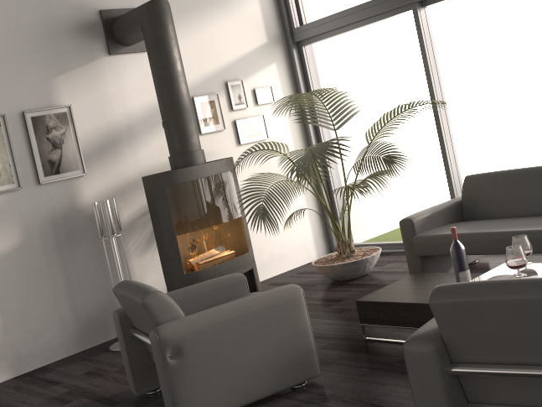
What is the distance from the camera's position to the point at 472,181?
575 cm

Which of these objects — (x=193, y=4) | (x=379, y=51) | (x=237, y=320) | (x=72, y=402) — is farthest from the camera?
(x=379, y=51)

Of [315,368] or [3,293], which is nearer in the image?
[315,368]

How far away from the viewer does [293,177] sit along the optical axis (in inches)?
296

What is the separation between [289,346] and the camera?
3.95m

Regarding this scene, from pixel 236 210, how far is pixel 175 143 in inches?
29.5

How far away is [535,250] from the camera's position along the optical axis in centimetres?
463

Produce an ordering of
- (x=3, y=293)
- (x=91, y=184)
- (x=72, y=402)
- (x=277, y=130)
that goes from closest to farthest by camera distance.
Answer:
1. (x=72, y=402)
2. (x=3, y=293)
3. (x=91, y=184)
4. (x=277, y=130)

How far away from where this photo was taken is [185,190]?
5867 millimetres

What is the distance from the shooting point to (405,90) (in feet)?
28.7

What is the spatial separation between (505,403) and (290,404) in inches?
56.4

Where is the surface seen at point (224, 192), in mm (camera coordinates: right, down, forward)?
(-374, -91, 6093)

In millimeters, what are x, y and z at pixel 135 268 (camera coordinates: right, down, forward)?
(-1135, 537, 6342)

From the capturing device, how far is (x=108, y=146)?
20.5 ft

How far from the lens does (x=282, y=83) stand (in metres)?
7.51

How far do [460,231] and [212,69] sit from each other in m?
3.00

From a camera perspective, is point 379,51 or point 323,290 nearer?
point 323,290

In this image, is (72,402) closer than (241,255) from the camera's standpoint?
Yes

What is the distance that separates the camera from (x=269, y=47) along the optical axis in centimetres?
743

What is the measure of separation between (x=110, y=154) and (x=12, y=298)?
4.51 ft

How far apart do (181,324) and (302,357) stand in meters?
0.70

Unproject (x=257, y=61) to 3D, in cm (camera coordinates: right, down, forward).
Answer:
(-13, -141, 732)

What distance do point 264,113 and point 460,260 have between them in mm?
3561
